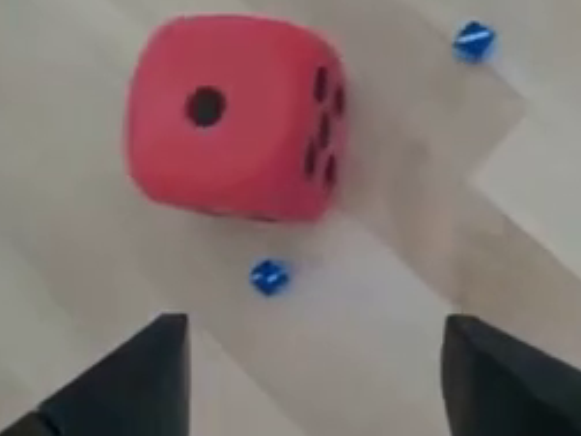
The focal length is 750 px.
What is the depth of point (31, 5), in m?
0.438
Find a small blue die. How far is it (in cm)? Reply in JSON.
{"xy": [270, 273], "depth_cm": 36.4}
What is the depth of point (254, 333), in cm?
37.4
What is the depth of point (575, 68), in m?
0.342
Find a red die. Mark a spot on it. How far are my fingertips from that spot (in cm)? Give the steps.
Where the fingertips would meet: at (326, 347), depth ≈ 10.9 cm
Red die: at (236, 111), depth ≈ 29.8 cm
Forward = object depth - fingertip depth = 29.8 - 10.9 = 18.9 cm
Right of the fingertips ≈ -1.8 cm
Down from the fingertips ≈ -6.1 cm
Straight-line distance = √(forward² + right² + down²) = √(18.9² + (-1.8)² + (-6.1)²) = 19.9 cm
